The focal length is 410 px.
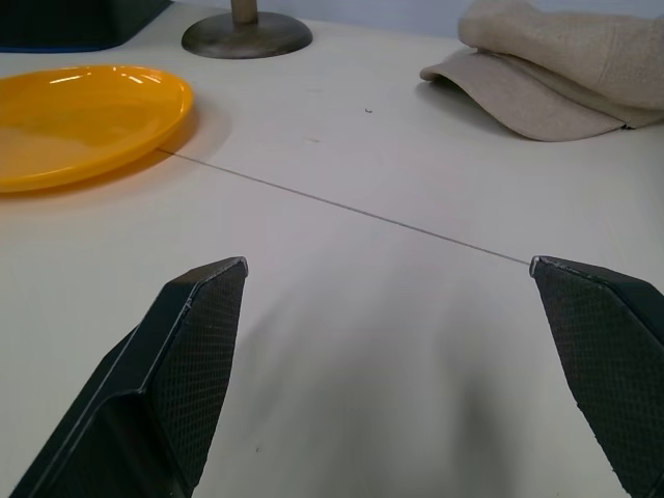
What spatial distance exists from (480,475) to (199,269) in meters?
0.110

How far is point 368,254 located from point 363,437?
0.095m

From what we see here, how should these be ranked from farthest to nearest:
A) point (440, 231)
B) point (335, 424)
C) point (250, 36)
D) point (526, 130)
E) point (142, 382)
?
point (250, 36), point (526, 130), point (440, 231), point (335, 424), point (142, 382)

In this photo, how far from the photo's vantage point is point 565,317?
0.089 metres

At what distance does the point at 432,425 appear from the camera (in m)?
0.141

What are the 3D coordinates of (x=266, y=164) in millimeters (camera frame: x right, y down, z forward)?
(-41, -58, 280)

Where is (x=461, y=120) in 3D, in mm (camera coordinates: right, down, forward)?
(110, -105, 333)

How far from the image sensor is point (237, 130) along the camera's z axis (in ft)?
1.047

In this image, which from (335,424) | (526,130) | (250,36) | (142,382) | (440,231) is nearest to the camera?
(142,382)

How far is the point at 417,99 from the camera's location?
14.53 inches

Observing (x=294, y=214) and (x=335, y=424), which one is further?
(x=294, y=214)

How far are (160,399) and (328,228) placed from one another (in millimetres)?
172

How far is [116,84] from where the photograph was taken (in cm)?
35.9

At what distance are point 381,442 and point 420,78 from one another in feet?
1.201

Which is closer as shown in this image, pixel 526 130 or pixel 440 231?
pixel 440 231

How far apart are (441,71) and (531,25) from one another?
0.254 ft

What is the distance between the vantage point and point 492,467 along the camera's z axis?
13.1 centimetres

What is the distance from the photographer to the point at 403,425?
0.142m

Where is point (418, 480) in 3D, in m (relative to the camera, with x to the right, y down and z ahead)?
(0.029, 0.073, 0.129)

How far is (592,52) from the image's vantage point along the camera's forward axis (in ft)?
1.044

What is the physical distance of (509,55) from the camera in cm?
34.1

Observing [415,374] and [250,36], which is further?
[250,36]

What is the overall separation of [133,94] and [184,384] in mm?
358
